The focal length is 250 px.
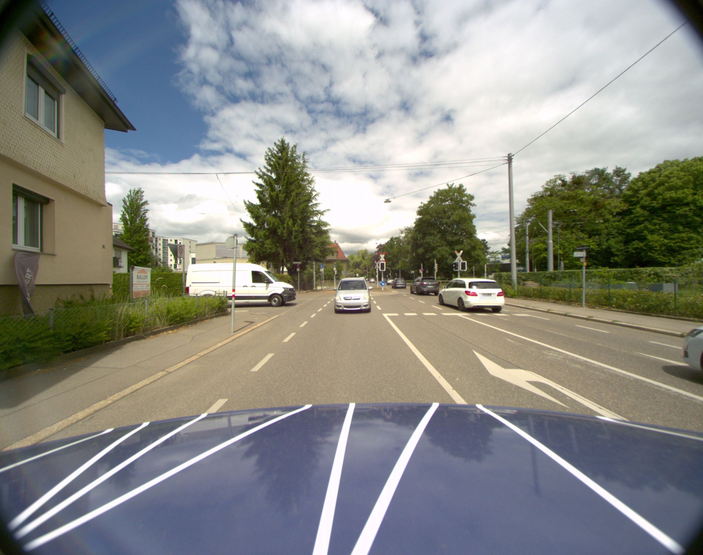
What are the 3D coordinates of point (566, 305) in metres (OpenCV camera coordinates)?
(11.08, 1.33, 12.81)

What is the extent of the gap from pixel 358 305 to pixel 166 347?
7252 mm

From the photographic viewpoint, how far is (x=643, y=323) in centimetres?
850

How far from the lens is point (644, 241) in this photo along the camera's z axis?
3232 cm

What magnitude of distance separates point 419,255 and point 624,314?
39.9 meters

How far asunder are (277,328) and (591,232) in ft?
164

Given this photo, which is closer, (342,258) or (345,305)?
(345,305)

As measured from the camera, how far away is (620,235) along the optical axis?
120ft

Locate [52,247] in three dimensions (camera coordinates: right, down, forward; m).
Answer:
(-7.60, -0.83, 6.25)

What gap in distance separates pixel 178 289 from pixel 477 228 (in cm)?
4320

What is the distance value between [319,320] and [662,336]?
34.7ft

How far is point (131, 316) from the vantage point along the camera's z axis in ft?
20.1

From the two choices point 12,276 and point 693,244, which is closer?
point 12,276

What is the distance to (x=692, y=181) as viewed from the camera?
100ft

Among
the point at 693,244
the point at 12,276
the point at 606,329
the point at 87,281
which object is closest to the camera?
the point at 12,276

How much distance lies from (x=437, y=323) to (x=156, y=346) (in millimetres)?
8318

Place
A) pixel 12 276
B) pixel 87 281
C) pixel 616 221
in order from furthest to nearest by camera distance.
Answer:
1. pixel 616 221
2. pixel 87 281
3. pixel 12 276

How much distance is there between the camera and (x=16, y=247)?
5.58 m

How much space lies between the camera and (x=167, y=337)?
677cm

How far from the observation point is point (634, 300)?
9988 mm

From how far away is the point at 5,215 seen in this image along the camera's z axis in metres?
5.08

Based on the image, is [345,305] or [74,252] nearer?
[74,252]

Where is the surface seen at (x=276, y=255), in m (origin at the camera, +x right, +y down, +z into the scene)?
(-7.79, -2.52, 25.08)
